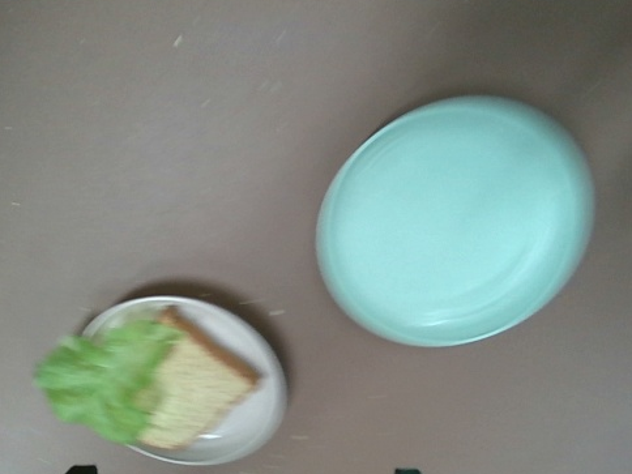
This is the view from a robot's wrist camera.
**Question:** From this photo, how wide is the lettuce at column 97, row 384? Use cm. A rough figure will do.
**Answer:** 11

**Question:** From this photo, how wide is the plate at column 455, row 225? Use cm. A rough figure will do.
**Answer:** 22

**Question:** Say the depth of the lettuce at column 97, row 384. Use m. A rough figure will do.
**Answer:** 0.49

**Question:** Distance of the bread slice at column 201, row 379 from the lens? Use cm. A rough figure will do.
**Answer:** 48

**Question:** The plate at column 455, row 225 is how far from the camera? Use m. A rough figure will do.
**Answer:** 0.41

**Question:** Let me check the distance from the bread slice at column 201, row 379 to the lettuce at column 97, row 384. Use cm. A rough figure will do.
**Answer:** 10

